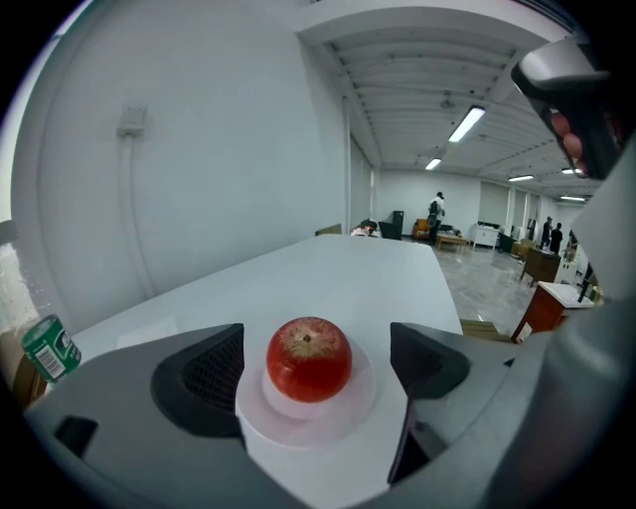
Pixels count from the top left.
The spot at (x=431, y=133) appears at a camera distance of 223 centimetres.
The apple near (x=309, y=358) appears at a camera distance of 10 centimetres.
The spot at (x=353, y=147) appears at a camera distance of 255 centimetres.
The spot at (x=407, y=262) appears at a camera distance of 45 centimetres.
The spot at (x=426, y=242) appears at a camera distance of 479 centimetres.
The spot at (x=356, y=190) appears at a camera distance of 301 centimetres.
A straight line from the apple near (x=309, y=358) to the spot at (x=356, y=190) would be 332 centimetres long.
